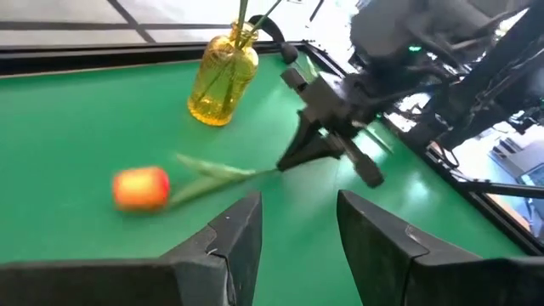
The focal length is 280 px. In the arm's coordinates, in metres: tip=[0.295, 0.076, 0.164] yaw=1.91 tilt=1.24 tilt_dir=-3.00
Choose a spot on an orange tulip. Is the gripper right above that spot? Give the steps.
Orange tulip: pixel (140, 184)
Where the gripper would land: below the picture
Gap right in the picture ≈ -0.065 m
Gap up in the picture ≈ 0.091 m
Picture right, in the arm's axes = (cos(yaw), sin(yaw)) = (cos(1.91), sin(1.91)) = (-0.333, 0.943)
Picture up, in the arm's axes = (-sin(yaw), cos(yaw)) = (-0.943, -0.333)
Move = gap right * picture right + gap up * picture up = -0.065 * (-0.333, 0.943) + 0.091 * (-0.943, -0.333) = (-0.064, -0.092) m
Goal = tip + move = (0.295, 0.076) + (-0.064, -0.092) = (0.231, -0.016) m
Distance to move = sqrt((-0.064)^2 + (-0.092)^2) = 0.112 m
Lined up (within 0.02 m)? 0.112 >= 0.02, so no
